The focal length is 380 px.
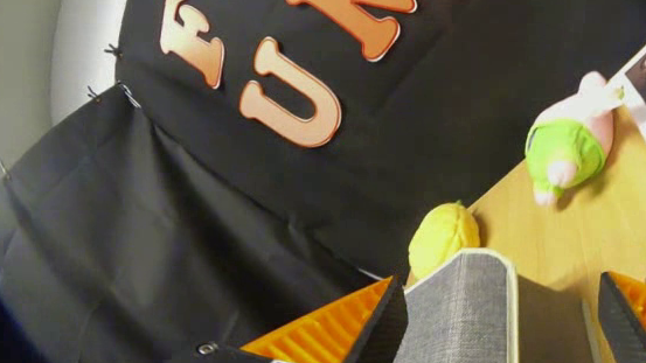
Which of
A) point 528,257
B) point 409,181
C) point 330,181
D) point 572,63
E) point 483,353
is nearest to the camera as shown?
point 483,353

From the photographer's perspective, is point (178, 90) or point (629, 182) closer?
point (629, 182)

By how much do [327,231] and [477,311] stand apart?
3.263 feet

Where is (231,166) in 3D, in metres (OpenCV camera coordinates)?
(-0.305, -0.044, 1.244)

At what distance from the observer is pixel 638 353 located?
74mm

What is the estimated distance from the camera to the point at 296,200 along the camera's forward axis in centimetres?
121.4

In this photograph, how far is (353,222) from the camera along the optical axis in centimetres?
117.7

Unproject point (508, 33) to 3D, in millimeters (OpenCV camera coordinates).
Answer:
(344, -333, 625)

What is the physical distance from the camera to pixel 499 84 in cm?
70.3

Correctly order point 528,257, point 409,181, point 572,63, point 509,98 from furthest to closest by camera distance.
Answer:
point 409,181, point 509,98, point 572,63, point 528,257

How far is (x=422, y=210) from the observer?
3.399 feet

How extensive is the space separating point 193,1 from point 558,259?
3.649ft

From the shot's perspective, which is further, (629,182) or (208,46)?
(208,46)

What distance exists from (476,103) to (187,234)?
922mm

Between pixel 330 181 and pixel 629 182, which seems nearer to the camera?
pixel 629 182

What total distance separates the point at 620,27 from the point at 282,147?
91.7 cm

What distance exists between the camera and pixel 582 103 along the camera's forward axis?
38.9 cm

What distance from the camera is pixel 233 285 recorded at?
1072mm

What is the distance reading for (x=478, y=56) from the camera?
68.5 centimetres

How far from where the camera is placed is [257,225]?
1209 mm

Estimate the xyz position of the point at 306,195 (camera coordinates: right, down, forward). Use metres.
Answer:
(-0.052, 0.049, 1.181)

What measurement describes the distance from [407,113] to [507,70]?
0.26 meters

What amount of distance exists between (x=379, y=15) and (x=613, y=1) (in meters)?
0.48
